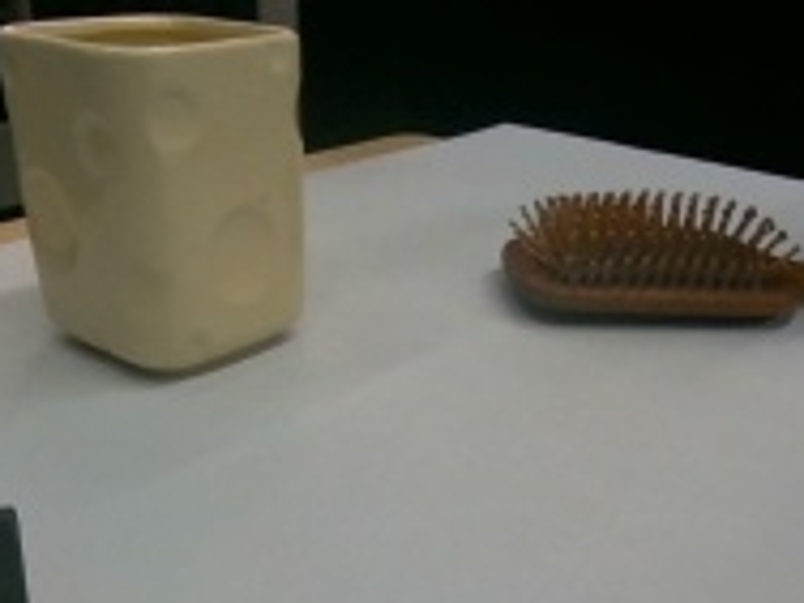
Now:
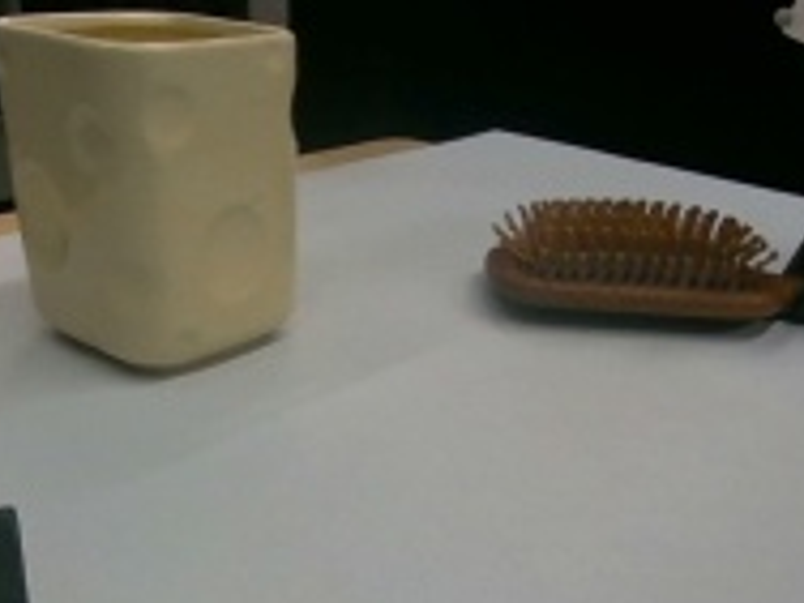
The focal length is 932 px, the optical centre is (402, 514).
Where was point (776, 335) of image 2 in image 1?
[797, 326]
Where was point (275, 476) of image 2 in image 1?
[286, 477]
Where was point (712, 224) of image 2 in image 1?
[732, 217]
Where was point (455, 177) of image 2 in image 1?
[465, 172]
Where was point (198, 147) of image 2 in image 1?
[204, 149]
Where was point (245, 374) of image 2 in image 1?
[256, 374]
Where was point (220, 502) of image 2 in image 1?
[230, 504]
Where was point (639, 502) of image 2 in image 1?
[651, 496]
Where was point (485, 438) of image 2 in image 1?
[496, 434]
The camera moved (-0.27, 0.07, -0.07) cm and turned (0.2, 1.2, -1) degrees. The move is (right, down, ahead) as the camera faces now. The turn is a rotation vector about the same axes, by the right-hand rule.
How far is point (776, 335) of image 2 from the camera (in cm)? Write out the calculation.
In image 1: (797, 326)
Lens distortion: small
With the camera's turn undone = (797, 326) rotated by (-0.2, -1.2, 1) degrees = (777, 338)
Shift in y = 338 - 335 = 3 px, too small to triangulate
Depth by eye: about 41.3 cm
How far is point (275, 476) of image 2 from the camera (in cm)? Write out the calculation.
In image 1: (286, 477)
Lens distortion: small
With the camera's turn undone = (286, 477) rotated by (-0.2, -1.2, 1) degrees = (267, 478)
Shift in x = 267 - 275 = -8 px, too small to triangulate
Depth by eye: about 28.8 cm
